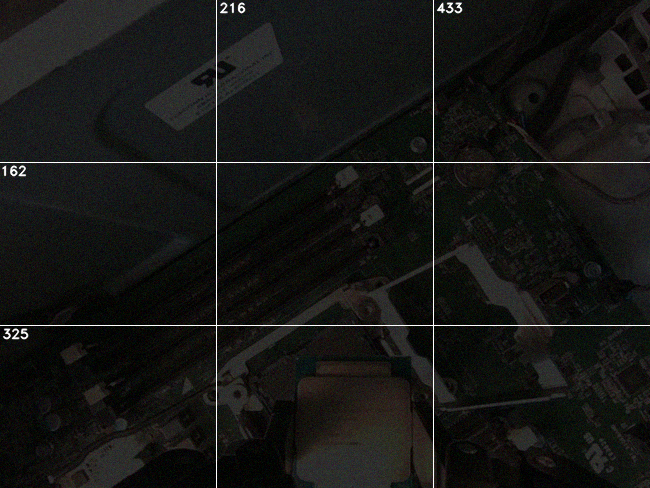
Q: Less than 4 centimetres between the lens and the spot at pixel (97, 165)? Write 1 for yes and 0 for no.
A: 0
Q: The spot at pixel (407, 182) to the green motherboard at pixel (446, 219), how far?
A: 2.6 centimetres
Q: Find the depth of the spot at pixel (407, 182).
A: 19.2 centimetres
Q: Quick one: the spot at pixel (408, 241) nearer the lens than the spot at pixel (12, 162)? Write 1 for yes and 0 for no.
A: 0
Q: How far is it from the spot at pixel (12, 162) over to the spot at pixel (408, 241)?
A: 15.3 centimetres
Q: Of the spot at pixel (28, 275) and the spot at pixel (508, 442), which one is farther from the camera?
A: The spot at pixel (508, 442)
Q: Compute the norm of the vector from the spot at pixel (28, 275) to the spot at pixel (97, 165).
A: 6.3 centimetres
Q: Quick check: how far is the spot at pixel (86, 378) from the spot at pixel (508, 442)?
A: 18.4 centimetres
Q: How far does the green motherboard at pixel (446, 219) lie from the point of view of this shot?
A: 19.1 centimetres
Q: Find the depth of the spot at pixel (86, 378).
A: 17.1 centimetres
